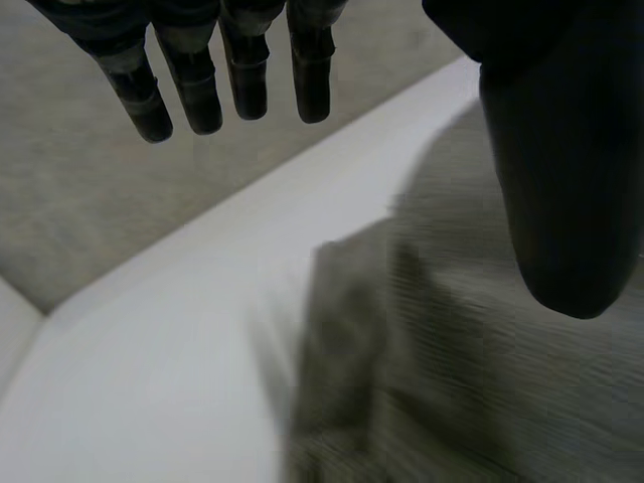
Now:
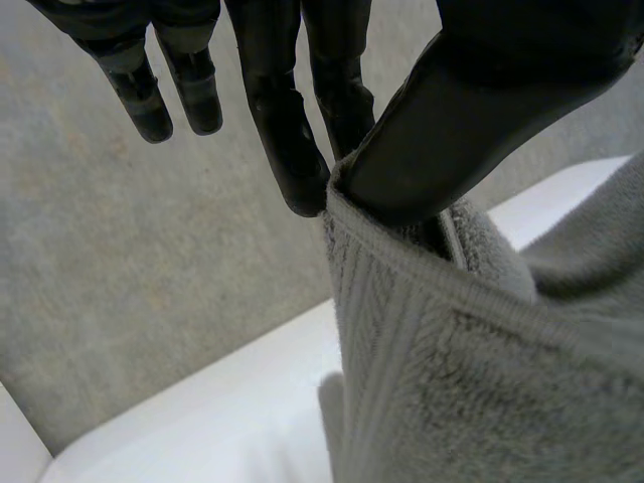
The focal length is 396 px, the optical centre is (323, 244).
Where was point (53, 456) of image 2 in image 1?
[45, 314]
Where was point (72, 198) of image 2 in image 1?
out of view
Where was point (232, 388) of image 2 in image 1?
[217, 240]
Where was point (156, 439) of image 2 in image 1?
[141, 293]
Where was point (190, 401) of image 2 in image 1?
[174, 256]
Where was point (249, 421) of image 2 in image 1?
[235, 268]
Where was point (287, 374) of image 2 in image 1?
[274, 221]
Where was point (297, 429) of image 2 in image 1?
[286, 272]
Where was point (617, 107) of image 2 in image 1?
out of view
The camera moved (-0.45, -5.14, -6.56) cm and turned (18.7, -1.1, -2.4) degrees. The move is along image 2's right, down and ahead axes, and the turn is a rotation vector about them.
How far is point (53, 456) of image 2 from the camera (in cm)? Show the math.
Match in image 1: (45, 314)
Lens distortion: small
With the camera's turn undone = (45, 314) rotated by (-18.7, 1.1, 2.4) degrees = (19, 445)
Disparity in x = 19 - 53 = -34 px
Pixels from centre = 19 - 323 = -304 px
Depth = (focal length * move right - pixels from centre * move ahead) / disparity = (396 * (-0.45) - (-304) * (-6.56)) / (-34) = (-178.2 - 1994.24) / (-34) = -2172.44 / (-34) = 63.9 cm
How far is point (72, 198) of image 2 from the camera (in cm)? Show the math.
Match in image 1: out of view, so can't triangulate
Depth: about 63.7 cm
